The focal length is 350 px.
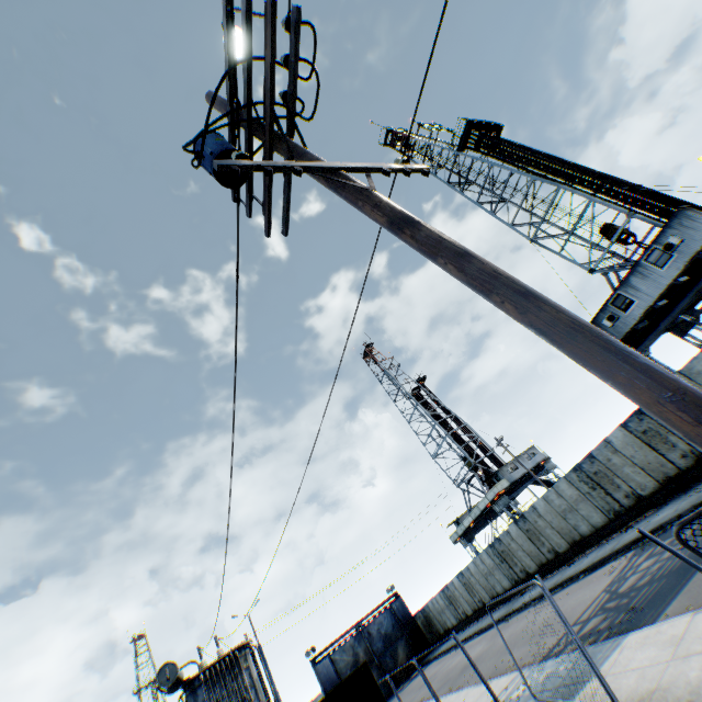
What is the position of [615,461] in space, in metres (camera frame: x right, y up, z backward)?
(13.37, -5.56, -17.72)

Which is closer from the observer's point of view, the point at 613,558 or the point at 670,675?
the point at 670,675

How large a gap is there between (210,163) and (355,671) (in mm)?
10672

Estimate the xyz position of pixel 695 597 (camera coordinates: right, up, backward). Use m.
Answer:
(7.86, -5.61, -8.00)

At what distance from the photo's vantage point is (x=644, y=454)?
54.4 feet

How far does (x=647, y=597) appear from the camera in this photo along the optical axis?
9.87 m

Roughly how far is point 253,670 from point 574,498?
18452 millimetres

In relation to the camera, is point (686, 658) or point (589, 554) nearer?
point (686, 658)

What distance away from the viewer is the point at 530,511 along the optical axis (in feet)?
75.0

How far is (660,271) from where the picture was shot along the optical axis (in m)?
17.2

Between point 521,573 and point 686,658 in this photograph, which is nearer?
point 686,658

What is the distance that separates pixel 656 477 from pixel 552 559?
31.6ft

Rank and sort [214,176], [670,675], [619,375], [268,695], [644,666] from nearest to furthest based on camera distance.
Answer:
[619,375] < [214,176] < [670,675] < [644,666] < [268,695]

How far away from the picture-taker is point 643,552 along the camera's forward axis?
13461 millimetres

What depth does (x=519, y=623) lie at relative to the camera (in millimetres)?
18750

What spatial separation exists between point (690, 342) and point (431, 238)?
32.7 meters

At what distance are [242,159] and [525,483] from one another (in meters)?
44.3

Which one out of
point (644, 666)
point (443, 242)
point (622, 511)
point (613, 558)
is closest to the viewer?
point (443, 242)

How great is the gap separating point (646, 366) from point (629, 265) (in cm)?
2713

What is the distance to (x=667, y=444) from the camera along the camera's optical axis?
15.7 metres

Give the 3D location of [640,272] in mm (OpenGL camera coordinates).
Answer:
(14693, 3987, -17844)

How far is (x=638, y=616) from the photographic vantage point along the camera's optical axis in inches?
364

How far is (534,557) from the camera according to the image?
23.5 meters
